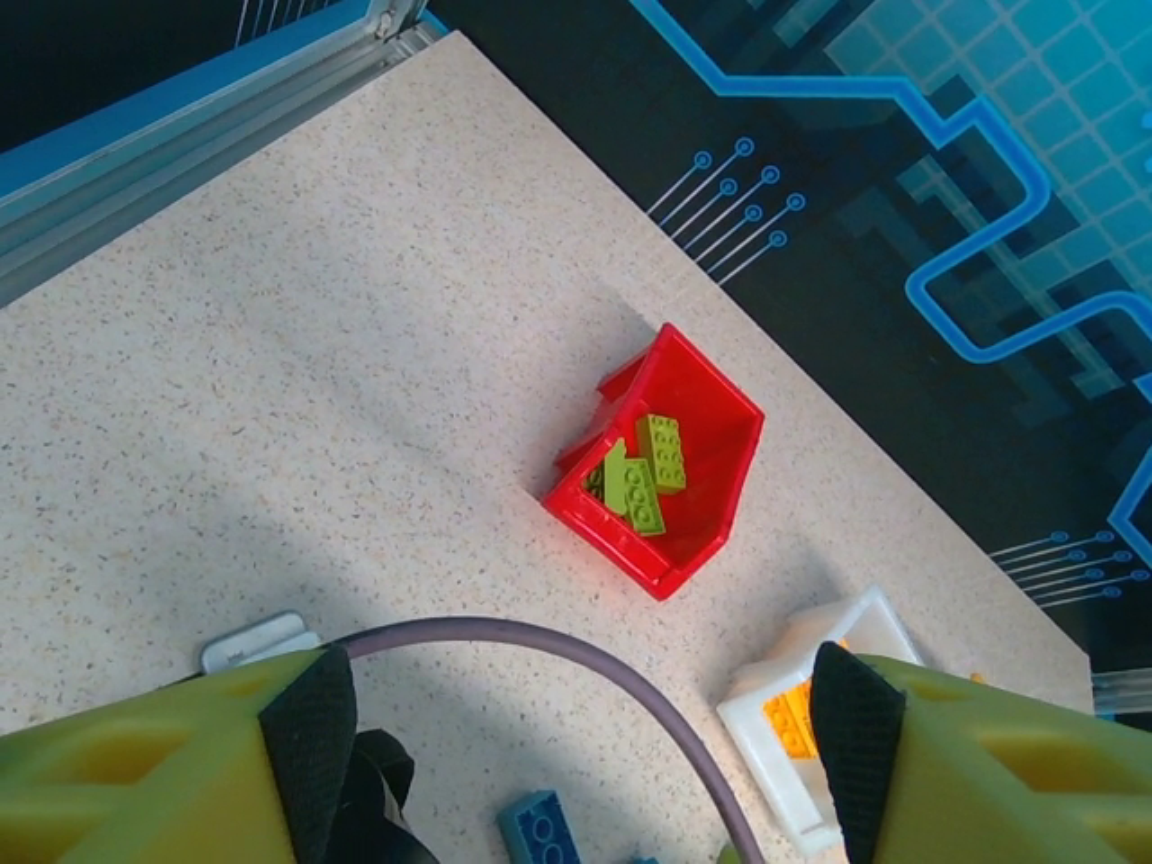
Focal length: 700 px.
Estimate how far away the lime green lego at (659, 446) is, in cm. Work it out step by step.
Real size: about 6.8 cm
Edge pixels: (655, 415), (667, 493)
Size in pixels = sqrt((667 - 655)^2 + (493 - 415)^2) = 79 px
Depth = focal length * real size / size in pixels = 700 * 6.8 / 79 = 60.3 cm
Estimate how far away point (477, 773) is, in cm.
42.1
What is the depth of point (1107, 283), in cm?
62.4
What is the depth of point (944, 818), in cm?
6.4
